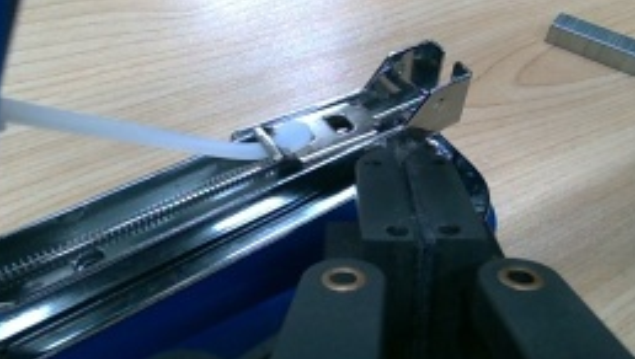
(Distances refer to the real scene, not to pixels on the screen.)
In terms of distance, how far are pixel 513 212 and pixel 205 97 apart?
0.098m

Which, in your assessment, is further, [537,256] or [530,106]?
[530,106]

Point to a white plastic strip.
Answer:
(119, 131)

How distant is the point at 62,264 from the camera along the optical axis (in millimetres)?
83

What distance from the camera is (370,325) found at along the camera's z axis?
61 millimetres

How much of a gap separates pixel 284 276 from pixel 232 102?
3.48 inches

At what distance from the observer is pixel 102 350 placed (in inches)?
3.32

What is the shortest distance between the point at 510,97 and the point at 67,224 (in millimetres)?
144

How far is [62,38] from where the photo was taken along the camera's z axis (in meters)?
0.189

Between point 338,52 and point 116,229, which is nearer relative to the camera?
point 116,229

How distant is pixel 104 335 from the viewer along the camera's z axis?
86 mm

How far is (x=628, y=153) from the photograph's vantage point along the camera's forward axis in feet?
0.521

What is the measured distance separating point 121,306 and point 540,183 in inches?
4.54

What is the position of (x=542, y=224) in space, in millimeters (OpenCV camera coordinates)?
(59, 12, 137)

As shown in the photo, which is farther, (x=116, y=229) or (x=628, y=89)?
(x=628, y=89)

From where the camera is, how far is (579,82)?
18.4cm

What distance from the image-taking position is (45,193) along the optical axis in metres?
0.139

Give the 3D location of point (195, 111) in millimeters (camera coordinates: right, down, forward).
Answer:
(-37, -21, 163)
